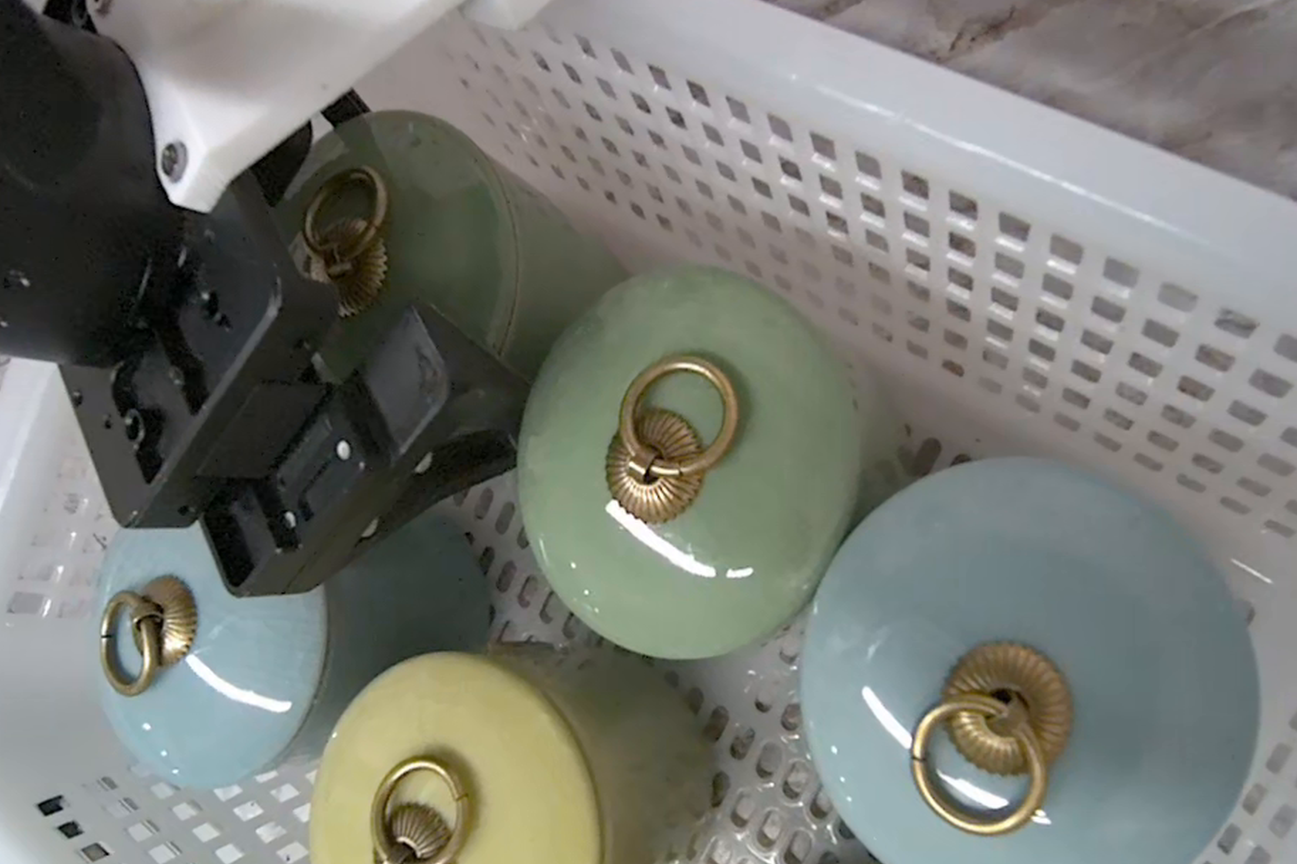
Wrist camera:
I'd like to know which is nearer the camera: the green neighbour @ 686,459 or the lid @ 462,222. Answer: the green neighbour
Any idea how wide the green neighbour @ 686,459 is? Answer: 7.4 cm
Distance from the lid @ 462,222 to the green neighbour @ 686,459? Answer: I get 8.0 cm.
